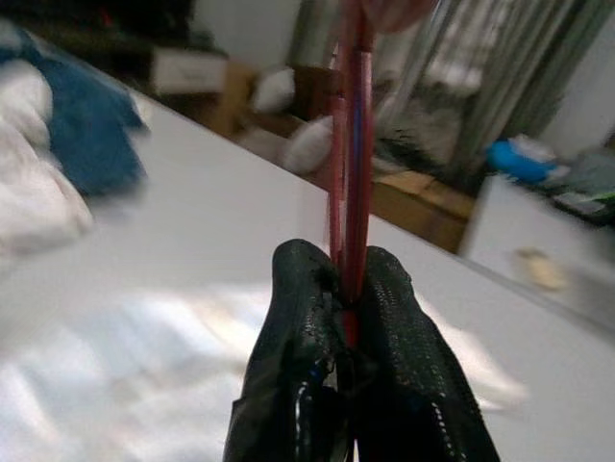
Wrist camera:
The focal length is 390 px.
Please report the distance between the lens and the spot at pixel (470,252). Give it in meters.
Roughly 0.757 m.

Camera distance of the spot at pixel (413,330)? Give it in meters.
Roughly 0.065 m.

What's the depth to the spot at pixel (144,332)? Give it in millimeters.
Roughly 371 mm.

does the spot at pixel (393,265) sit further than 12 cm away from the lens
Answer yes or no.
No.

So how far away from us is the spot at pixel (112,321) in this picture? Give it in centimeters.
Roughly 36.8 cm.

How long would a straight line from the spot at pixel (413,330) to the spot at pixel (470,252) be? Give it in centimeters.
Roughly 75.6 cm.

